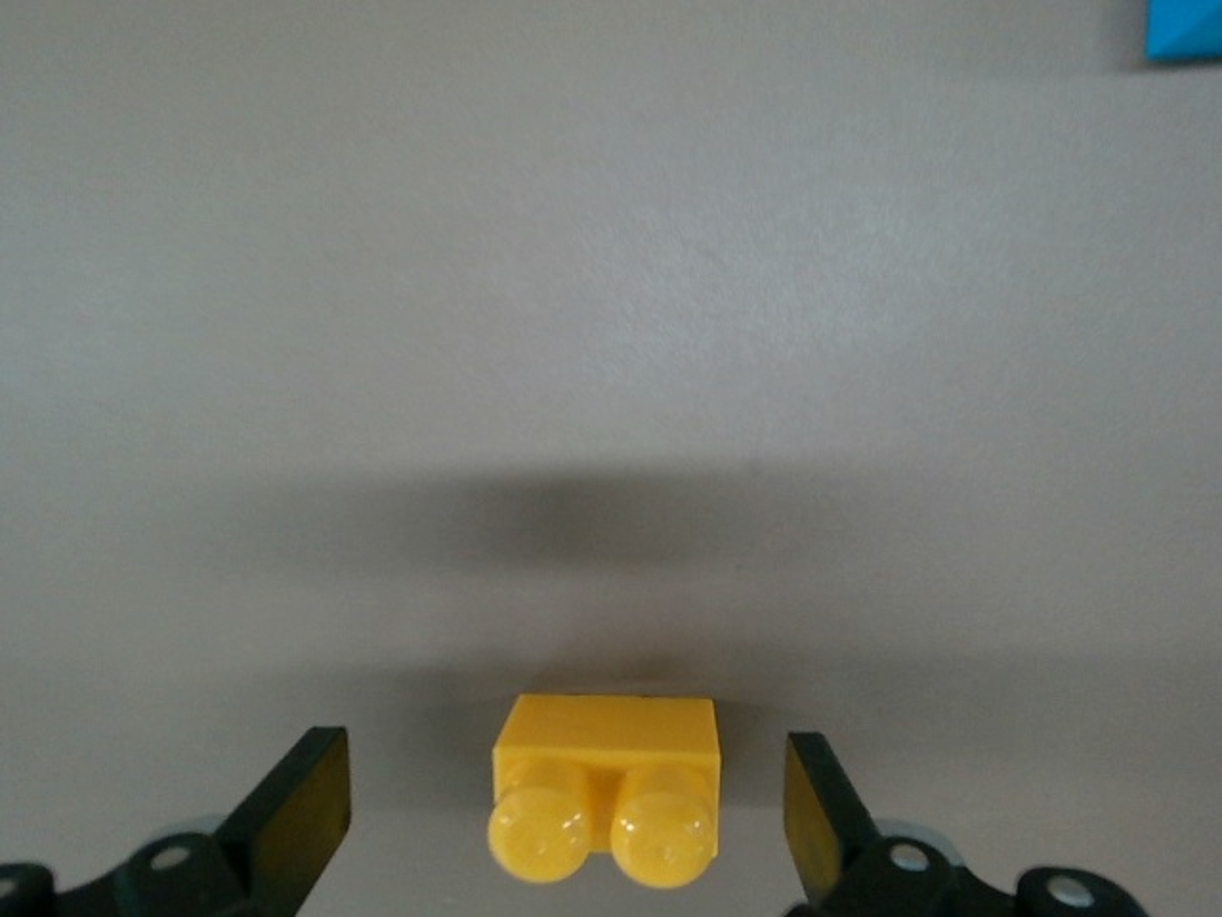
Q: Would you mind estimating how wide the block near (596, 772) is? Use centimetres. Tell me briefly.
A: Around 6.1 cm across.
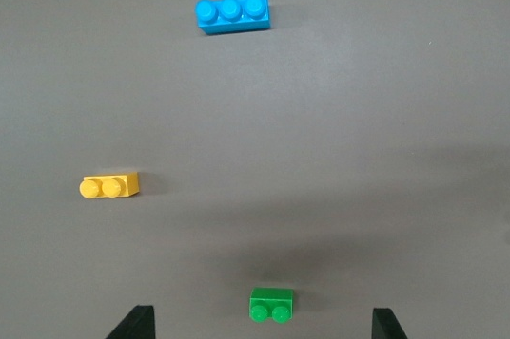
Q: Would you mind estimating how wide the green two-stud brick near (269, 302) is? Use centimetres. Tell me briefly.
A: Around 4.4 cm across.
